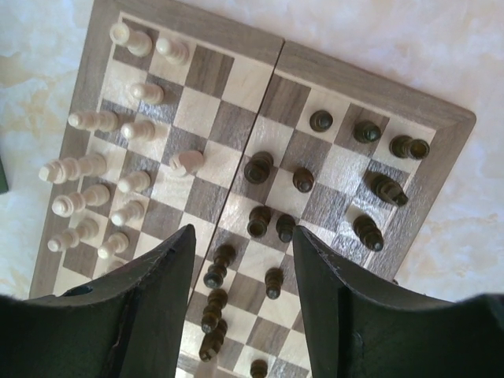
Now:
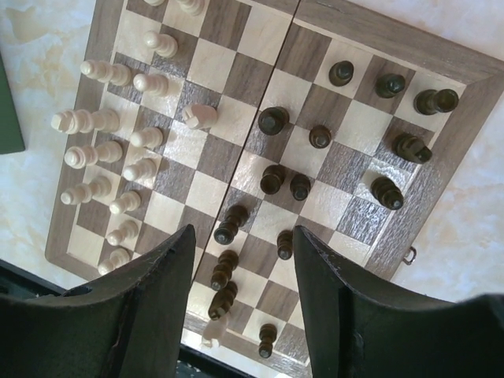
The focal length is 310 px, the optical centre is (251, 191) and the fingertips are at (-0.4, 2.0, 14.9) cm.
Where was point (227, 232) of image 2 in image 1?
[216, 277]
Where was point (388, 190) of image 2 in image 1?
[369, 232]
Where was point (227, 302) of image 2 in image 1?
[217, 342]
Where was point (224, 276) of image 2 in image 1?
[213, 318]
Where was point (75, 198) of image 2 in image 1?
[63, 245]
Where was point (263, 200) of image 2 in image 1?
[250, 239]
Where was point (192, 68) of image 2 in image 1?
[178, 114]
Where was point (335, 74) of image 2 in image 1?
[316, 124]
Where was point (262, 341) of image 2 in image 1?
[253, 377]
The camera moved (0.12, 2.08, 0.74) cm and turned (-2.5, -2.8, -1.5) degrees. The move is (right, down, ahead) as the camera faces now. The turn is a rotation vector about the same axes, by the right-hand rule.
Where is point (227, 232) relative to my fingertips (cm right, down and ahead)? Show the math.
Same point in image 1: (216, 277)
Lens distortion: small
Corrected for the turn = (216, 277) rotated by (2.5, 2.8, 1.5) degrees = (230, 262)
Disparity in y = 262 - 232 = 30 px
Pixels from centre = 262 - 191 = 71 px
Depth = (focal length * move down - pixels from centre * move ahead) / disparity = (310 * 2.08 - 71 * 0.74) / 30 = (644.8 - 52.54) / 30 = 592.26 / 30 = 19.7 cm
Right of the camera = (x - centre x) * depth / focal length = (227 - 251) * 19.7 / 310 = -1.5 cm
Down from the camera = (y - centre y) * depth / focal length = (232 - 191) * 19.7 / 310 = 2.6 cm
Offset = (right, down, depth) - fingertips = (-1.5, 2.6, 19.7) - (-0.4, 2.0, 14.9) = (-1.1, 0.6, 4.8) cm
If I closed now, would that point be between the fingertips? no
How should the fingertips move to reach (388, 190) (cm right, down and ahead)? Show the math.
Same point in image 1: (369, 232)
Lens distortion: small
Corrected for the turn = (369, 232) rotated by (2.5, 2.8, 1.5) degrees = (385, 222)
Disparity in y = 222 - 190 = 32 px
Pixels from centre = 222 - 191 = 31 px
Depth = (focal length * move down - pixels from centre * move ahead) / disparity = (310 * 2.08 - 31 * 0.74) / 32 = (644.8 - 22.94) / 32 = 621.86 / 32 = 19.4 cm
Right of the camera = (x - centre x) * depth / focal length = (388 - 251) * 19.4 / 310 = 8.6 cm
Down from the camera = (y - centre y) * depth / focal length = (190 - 191) * 19.4 / 310 = -0.1 cm
Offset = (right, down, depth) - fingertips = (8.6, -0.1, 19.4) - (-0.4, 2.0, 14.9) = (9.0, -2.1, 4.5) cm
If I closed now, would that point be between the fingertips? no
